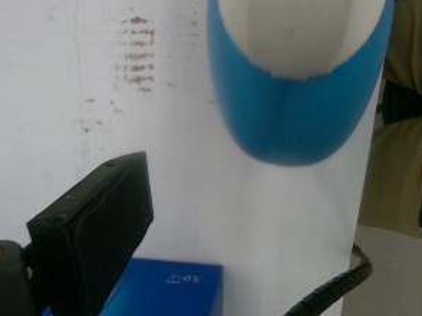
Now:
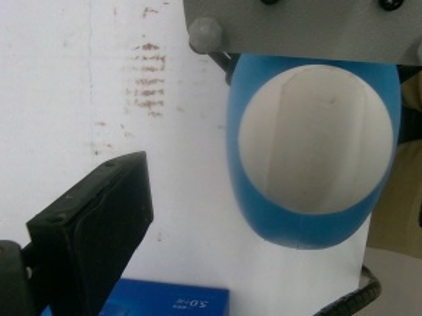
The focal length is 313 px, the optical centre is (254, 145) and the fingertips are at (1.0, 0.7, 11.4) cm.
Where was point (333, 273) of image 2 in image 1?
[326, 252]
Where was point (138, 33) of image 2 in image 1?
[126, 6]
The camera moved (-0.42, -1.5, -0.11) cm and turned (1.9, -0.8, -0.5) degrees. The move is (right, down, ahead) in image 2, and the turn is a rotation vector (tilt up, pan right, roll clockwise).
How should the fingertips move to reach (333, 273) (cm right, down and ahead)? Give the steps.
Same point in image 1: (326, 252)
Lens distortion: small
With the camera's turn undone = (326, 252) rotated by (-1.9, 0.8, 0.5) degrees = (331, 265)
Disparity in y = 265 - 273 = -8 px, too small to triangulate
Depth ~ 33.4 cm
Right of the camera = (x - centre x) * depth / focal length = (333 - 254) * 33.4 / 313 = 8.4 cm
Down from the camera = (y - centre y) * depth / focal length = (273 - 145) * 33.4 / 313 = 13.7 cm
Offset = (right, down, depth) - fingertips = (8.4, 13.7, 33.4) - (1.0, 0.7, 11.4) = (7.4, 13.0, 22.0) cm
Between the fingers? no
